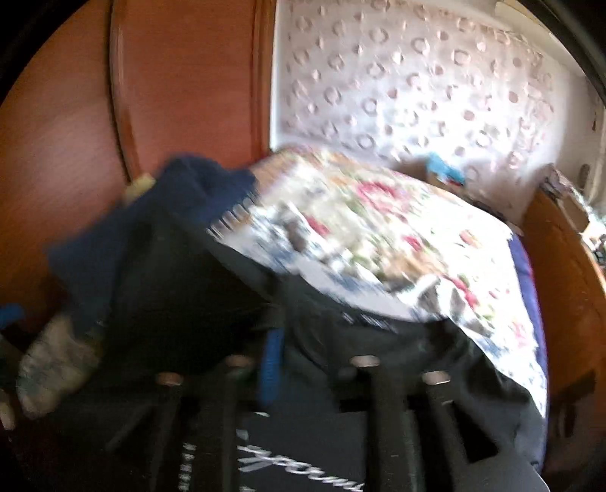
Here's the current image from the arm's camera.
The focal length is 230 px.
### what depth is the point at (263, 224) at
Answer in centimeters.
It's about 67.8 centimeters away.

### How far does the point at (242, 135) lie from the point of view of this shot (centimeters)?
Roughly 99.1 centimeters.

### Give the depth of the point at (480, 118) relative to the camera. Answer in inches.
About 42.6 inches from the camera.

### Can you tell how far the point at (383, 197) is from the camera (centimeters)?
94.2 centimeters.

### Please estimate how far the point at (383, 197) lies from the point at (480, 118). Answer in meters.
They're about 1.195 meters apart.

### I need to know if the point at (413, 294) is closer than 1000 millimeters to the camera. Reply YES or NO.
YES

